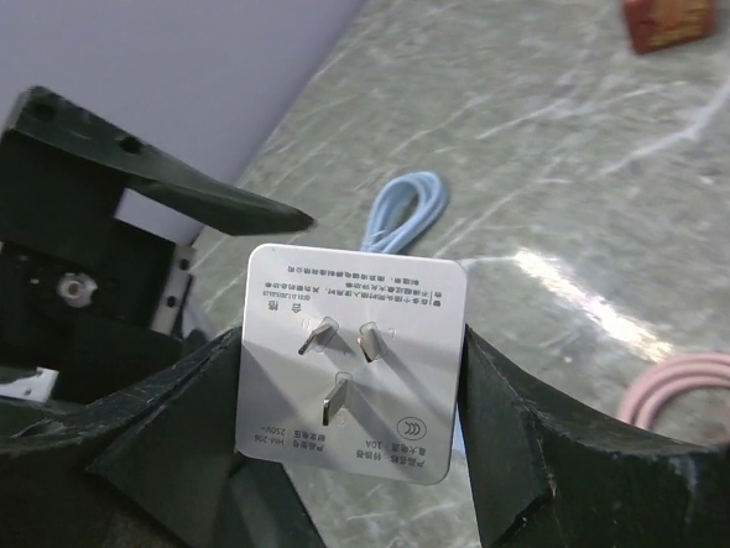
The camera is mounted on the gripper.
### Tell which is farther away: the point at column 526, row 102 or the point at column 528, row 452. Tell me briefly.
The point at column 526, row 102 lies farther out.

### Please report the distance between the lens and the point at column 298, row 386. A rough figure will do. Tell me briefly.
Roughly 131 mm from the viewpoint.

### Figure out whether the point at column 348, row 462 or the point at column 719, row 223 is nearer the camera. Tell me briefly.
Looks like the point at column 348, row 462.

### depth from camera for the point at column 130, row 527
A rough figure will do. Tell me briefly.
Depth: 78 mm.

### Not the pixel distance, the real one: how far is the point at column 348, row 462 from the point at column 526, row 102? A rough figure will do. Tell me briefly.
Roughly 412 mm.

